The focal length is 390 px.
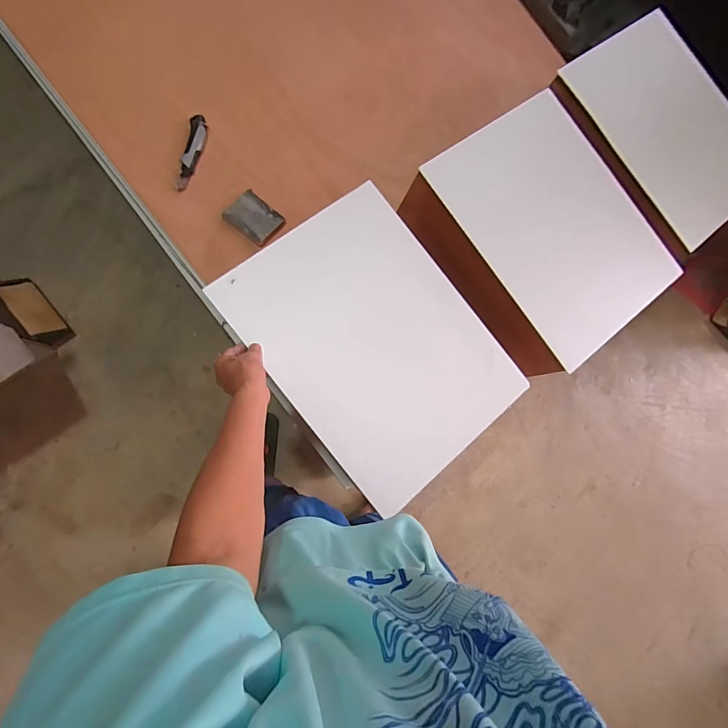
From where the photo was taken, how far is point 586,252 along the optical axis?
32.02 inches

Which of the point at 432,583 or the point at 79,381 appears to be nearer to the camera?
the point at 432,583

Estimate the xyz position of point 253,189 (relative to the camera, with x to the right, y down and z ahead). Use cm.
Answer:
(-24.7, -39.2, 87.6)

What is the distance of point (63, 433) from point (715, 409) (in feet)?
7.74

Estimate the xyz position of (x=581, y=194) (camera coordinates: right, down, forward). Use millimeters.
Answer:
(446, -349, 804)

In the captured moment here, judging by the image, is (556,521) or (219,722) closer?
(219,722)

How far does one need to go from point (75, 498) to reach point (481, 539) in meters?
1.30

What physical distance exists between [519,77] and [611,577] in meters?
1.69

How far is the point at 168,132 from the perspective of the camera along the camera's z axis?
0.85m

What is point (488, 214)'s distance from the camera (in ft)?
2.56

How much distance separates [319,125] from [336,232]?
44.8 centimetres

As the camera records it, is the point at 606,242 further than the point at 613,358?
No

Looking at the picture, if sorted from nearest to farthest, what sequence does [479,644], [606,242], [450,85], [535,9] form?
[479,644]
[606,242]
[450,85]
[535,9]

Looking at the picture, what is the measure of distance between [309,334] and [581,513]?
1.33m

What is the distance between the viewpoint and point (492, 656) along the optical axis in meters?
0.27

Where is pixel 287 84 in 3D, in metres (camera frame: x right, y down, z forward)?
(-0.183, -0.672, 0.939)

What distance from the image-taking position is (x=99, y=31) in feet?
2.75

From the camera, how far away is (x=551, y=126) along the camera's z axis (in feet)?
2.62

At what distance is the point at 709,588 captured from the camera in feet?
4.80

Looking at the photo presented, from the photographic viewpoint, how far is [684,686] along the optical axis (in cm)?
136.5

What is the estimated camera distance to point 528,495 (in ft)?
4.66

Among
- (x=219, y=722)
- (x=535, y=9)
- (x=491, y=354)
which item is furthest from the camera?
(x=535, y=9)

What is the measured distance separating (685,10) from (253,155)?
1539 millimetres
